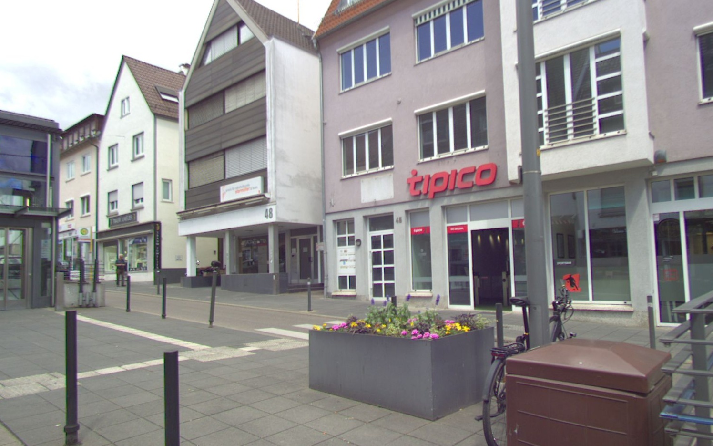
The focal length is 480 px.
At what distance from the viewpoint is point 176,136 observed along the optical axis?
91.5 feet

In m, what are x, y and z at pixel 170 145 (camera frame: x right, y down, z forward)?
(-10.66, -4.32, 27.56)

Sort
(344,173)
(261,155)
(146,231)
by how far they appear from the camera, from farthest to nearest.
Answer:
(146,231)
(261,155)
(344,173)

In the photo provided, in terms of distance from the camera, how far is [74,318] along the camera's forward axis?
1103 cm

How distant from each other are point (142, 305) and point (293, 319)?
6.16 meters

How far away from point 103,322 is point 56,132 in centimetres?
600

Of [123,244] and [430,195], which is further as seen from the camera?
[123,244]

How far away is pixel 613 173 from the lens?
35.6ft

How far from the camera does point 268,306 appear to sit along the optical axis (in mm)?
15026

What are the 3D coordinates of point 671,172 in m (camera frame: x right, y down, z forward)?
(6.74, -1.04, 10.07)

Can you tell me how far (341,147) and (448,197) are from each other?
16.0ft

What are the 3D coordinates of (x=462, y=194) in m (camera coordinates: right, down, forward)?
(3.00, -0.78, 13.47)

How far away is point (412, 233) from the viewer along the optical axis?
48.6 feet

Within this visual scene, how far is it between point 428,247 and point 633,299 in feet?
21.1

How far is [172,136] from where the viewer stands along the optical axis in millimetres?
27761

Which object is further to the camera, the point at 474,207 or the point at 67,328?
the point at 474,207

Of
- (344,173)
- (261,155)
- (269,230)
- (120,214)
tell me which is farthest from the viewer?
(120,214)

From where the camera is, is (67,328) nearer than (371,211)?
Yes

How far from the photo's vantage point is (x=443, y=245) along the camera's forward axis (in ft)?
45.5

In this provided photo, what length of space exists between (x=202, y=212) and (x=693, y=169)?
19.0 metres

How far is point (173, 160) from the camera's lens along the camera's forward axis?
27.6 metres

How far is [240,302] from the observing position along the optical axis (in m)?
16.5

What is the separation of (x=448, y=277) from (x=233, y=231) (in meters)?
11.7
